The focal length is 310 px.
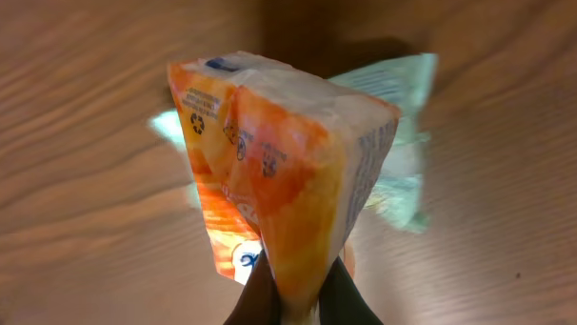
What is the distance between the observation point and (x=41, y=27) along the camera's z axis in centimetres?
14.5

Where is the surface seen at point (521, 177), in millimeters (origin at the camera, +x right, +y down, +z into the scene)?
(126, 8, 165)

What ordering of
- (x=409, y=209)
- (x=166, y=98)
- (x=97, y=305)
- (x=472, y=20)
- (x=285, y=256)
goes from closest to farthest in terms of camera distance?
(x=285, y=256) < (x=472, y=20) < (x=166, y=98) < (x=409, y=209) < (x=97, y=305)

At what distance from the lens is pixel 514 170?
0.16 metres

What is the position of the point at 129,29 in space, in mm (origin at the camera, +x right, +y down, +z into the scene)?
(-74, -62, 143)

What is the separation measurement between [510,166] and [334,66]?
0.11m

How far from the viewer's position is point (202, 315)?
9.47 inches

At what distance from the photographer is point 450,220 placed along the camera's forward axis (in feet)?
0.59

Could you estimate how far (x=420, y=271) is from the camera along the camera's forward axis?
202mm

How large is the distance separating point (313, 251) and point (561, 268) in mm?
218

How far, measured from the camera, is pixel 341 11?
0.13 m

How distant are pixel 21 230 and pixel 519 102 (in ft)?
1.01

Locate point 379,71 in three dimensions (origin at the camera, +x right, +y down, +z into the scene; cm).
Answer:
(4.2, -4.2, 14.3)

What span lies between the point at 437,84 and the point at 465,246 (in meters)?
0.11

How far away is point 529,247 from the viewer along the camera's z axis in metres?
0.19

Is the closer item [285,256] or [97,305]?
[285,256]

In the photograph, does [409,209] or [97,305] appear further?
[97,305]

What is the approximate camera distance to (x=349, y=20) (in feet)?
0.44

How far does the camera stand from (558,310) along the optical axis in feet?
0.69

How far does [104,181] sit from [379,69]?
0.552 ft

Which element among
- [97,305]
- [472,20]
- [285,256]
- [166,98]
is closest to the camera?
[285,256]

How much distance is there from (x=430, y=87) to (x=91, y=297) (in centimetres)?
27.8

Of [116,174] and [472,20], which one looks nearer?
[472,20]
